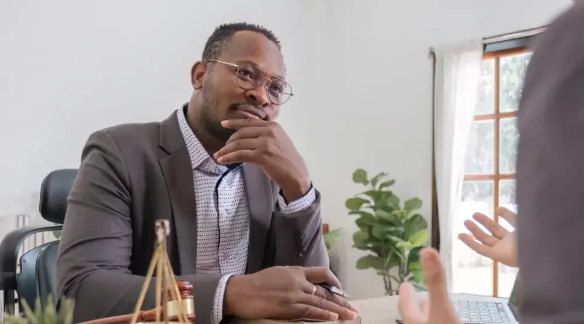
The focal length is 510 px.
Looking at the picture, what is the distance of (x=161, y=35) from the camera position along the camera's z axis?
335cm

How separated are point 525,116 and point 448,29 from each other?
375 centimetres

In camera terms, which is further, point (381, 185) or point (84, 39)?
point (381, 185)

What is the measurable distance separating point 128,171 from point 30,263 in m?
0.67

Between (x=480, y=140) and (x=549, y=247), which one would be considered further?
(x=480, y=140)

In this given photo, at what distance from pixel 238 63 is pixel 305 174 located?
36 centimetres

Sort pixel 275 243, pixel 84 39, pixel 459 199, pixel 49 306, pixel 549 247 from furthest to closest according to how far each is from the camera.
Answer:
pixel 459 199, pixel 84 39, pixel 275 243, pixel 49 306, pixel 549 247

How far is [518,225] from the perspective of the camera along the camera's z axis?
0.25m

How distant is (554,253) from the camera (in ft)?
0.79

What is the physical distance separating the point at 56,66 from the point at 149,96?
60 centimetres

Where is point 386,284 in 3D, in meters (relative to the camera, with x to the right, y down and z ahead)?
(0.69, 0.89, 3.72)

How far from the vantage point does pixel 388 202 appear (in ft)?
11.6

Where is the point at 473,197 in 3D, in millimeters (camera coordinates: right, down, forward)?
(1301, 257, 3643)

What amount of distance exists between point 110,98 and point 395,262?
2.13m

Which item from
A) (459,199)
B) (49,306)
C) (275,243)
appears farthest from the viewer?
(459,199)

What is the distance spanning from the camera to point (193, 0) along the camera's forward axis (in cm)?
358

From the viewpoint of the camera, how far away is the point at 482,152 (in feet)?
11.9

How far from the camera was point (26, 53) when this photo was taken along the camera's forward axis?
2.69 meters

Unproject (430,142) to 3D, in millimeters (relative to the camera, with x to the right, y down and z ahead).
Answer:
(1024, -145, 3777)

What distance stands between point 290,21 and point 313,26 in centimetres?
27

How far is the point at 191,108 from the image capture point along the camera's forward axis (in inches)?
54.9

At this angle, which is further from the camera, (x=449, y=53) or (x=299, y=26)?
(x=299, y=26)

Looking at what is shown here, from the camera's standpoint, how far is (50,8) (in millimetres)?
2799
